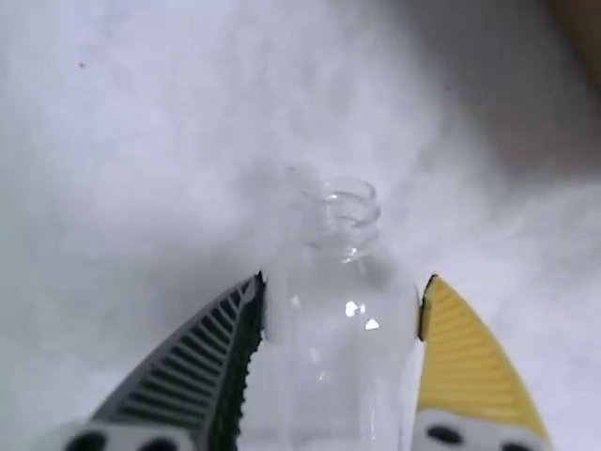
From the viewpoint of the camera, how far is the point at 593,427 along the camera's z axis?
0.163 m

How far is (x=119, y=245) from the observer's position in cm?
13.5

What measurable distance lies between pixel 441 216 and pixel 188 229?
7.8 centimetres

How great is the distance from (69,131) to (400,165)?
0.095 metres

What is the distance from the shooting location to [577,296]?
0.457 feet

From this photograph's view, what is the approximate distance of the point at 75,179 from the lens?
12.7cm

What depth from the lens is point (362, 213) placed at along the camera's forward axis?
12.8 cm

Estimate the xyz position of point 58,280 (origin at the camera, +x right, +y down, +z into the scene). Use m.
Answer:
(-0.081, 0.018, 0.141)

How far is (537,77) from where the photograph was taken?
11.2 cm

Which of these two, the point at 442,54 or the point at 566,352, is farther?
the point at 566,352

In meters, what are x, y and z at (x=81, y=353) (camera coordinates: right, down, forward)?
(-0.080, 0.046, 0.154)

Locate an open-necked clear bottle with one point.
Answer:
(340,329)

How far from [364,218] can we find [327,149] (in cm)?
2.4

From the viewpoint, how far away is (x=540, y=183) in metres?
0.124

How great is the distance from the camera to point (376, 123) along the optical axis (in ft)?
0.387

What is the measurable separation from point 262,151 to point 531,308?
0.102m
